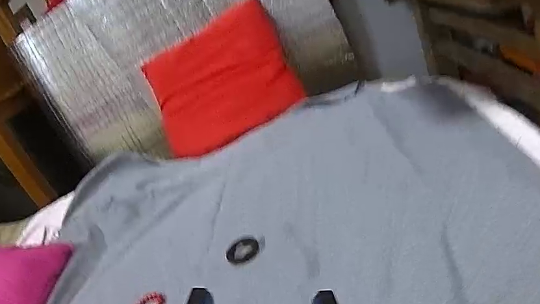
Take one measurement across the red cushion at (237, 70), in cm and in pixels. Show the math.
Physical span: about 39.6 cm
Edges: (161, 112), (280, 47)
Span in the image = sqrt((280 - 161)^2 + (112 - 47)^2) = 136 px
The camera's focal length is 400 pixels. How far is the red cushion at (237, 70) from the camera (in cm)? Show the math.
Depth = focal length * physical span / span in the image = 400 * 39.6 / 136 = 116.5 cm
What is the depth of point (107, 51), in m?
1.165
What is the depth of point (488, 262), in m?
0.367
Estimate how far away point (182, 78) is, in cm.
112.9
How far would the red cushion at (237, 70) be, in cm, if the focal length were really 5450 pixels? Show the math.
Depth = focal length * physical span / span in the image = 5450 * 39.6 / 136 = 1586.9 cm
